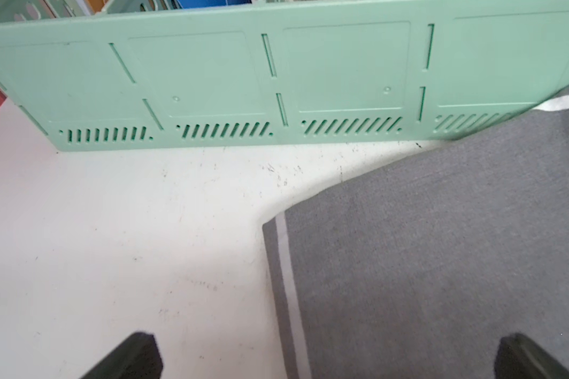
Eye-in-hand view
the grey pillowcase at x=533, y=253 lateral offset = Right by 90 millimetres
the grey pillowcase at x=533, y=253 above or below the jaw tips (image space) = Above
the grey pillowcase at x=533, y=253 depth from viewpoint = 155 millimetres
